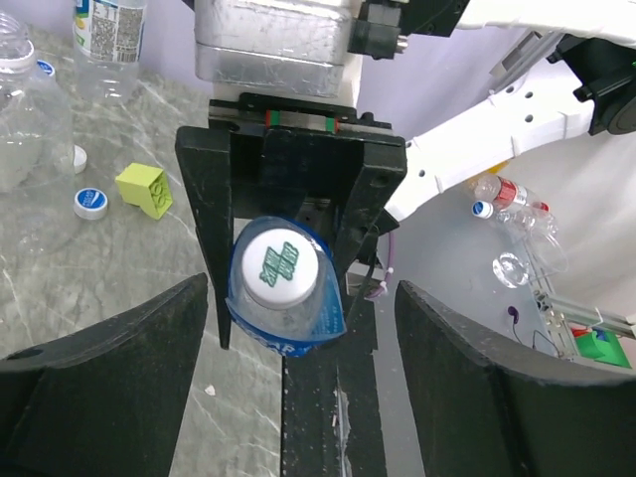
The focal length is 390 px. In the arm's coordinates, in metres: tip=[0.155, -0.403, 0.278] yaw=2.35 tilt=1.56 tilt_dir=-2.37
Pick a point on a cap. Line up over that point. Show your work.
Cap: pixel (279, 265)
Where the gripper would land: (301, 287)
Gap right in the image ≈ -0.010 m
Gap up in the image ≈ 0.006 m
Image right, in the arm's axes = (cos(yaw), sin(yaw)) = (cos(2.35), sin(2.35)) = (-0.703, 0.711)
Image up, in the arm's axes = (-sin(yaw), cos(yaw)) = (-0.711, -0.703)
Move = gap right × image right + gap up × image up = -0.010 × (-0.703, 0.711) + 0.006 × (-0.711, -0.703) = (0.003, -0.011) m
New position = tip + move = (0.155, -0.403) + (0.003, -0.011) = (0.158, -0.414) m
Length of the move = √(0.003² + (-0.011)²) = 0.011 m
Lined up before moving (within 0.02 m)? 0.011 < 0.02, so yes
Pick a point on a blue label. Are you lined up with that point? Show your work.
Blue label: pixel (91, 199)
Where the gripper would land: (301, 287)
Gap right in the image ≈ -0.134 m
Gap up in the image ≈ 0.196 m
Image right, in the arm's axes = (cos(yaw), sin(yaw)) = (cos(2.35), sin(2.35)) = (-0.703, 0.711)
Image up, in the arm's axes = (-sin(yaw), cos(yaw)) = (-0.711, -0.703)
Move = gap right × image right + gap up × image up = -0.134 × (-0.703, 0.711) + 0.196 × (-0.711, -0.703) = (-0.045, -0.233) m
New position = tip + move = (0.155, -0.403) + (-0.045, -0.233) = (0.110, -0.636) m
Length of the move = √((-0.045)² + (-0.233)²) = 0.237 m
Lined up (within 0.02 m)? 0.237 ≥ 0.02, so no
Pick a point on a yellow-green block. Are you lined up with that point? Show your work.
Yellow-green block: pixel (142, 184)
Where the gripper would land: (301, 287)
Gap right in the image ≈ -0.092 m
Gap up in the image ≈ 0.212 m
Image right, in the arm's axes = (cos(yaw), sin(yaw)) = (cos(2.35), sin(2.35)) = (-0.703, 0.711)
Image up, in the arm's axes = (-sin(yaw), cos(yaw)) = (-0.711, -0.703)
Move = gap right × image right + gap up × image up = -0.092 × (-0.703, 0.711) + 0.212 × (-0.711, -0.703) = (-0.086, -0.214) m
New position = tip + move = (0.155, -0.403) + (-0.086, -0.214) = (0.069, -0.617) m
Length of the move = √((-0.086)² + (-0.214)²) = 0.231 m
Lined up (within 0.02 m)? 0.231 ≥ 0.02, so no
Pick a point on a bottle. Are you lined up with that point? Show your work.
Bottle: pixel (109, 27)
Where the gripper would land: (301, 287)
Gap right in the image ≈ -0.170 m
Gap up in the image ≈ 0.338 m
Image right, in the arm's axes = (cos(yaw), sin(yaw)) = (cos(2.35), sin(2.35)) = (-0.703, 0.711)
Image up, in the arm's axes = (-sin(yaw), cos(yaw)) = (-0.711, -0.703)
Move = gap right × image right + gap up × image up = -0.170 × (-0.703, 0.711) + 0.338 × (-0.711, -0.703) = (-0.121, -0.358) m
New position = tip + move = (0.155, -0.403) + (-0.121, -0.358) = (0.034, -0.761) m
Length of the move = √((-0.121)² + (-0.358)²) = 0.378 m
Lined up (within 0.02 m)? 0.378 ≥ 0.02, so no
